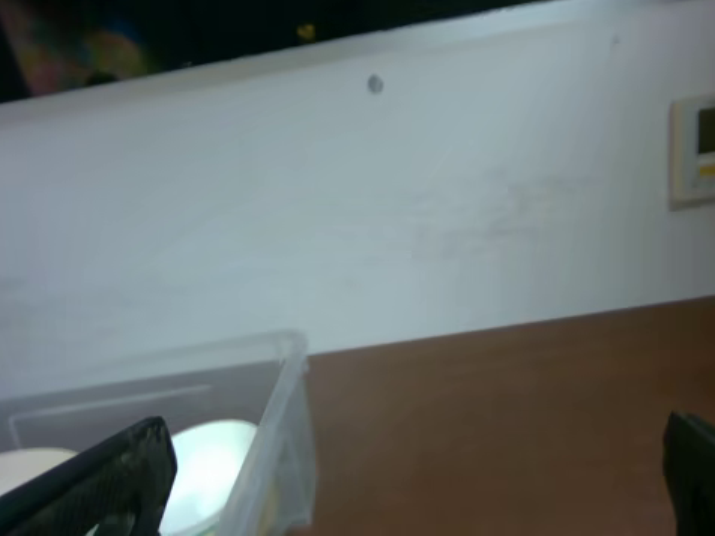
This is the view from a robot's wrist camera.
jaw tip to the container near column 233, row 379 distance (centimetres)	38.2
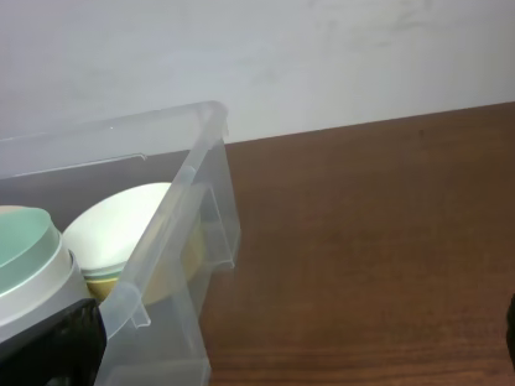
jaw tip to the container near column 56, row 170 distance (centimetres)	42.8
